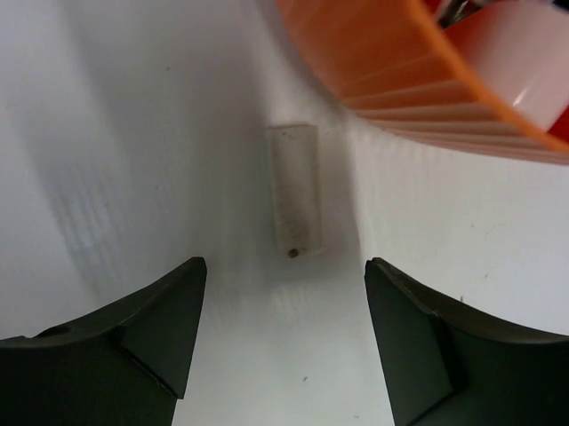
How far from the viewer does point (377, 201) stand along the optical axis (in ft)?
0.523

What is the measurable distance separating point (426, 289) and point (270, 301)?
7.8cm

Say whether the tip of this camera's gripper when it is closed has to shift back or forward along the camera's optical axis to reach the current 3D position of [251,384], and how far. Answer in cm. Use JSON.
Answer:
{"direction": "forward", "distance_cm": 2.2}

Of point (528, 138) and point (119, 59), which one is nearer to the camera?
point (528, 138)

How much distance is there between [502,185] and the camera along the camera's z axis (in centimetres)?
17.0

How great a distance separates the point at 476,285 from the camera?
18.2 cm

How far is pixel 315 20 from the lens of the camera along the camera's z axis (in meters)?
0.082

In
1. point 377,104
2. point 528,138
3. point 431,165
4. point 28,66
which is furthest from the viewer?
point 431,165

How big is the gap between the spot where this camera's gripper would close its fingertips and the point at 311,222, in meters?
0.023

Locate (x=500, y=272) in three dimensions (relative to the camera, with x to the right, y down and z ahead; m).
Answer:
(0.111, 0.029, 0.183)

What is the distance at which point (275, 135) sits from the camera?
14.0cm

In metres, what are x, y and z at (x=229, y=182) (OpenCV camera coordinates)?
(-0.025, -0.015, 0.145)

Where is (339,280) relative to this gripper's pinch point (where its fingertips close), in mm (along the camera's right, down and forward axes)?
(26, 9, 17)

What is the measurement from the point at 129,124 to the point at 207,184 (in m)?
0.037

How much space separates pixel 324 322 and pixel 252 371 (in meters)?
0.043

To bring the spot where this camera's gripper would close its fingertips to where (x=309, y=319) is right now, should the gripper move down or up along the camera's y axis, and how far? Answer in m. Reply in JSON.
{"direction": "down", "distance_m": 0.027}

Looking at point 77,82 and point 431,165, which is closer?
point 77,82

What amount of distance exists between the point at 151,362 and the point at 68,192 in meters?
0.081

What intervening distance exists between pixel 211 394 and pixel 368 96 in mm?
153

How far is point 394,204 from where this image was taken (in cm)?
16.1

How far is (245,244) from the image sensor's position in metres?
0.153

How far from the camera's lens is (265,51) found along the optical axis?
0.135 meters

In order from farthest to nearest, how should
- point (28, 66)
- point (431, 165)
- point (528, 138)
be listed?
point (431, 165) → point (28, 66) → point (528, 138)

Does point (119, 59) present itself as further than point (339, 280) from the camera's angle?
No

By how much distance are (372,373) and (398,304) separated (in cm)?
9.4

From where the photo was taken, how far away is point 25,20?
0.389 feet

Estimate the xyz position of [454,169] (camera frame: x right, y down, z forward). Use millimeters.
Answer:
(77, -22, 163)
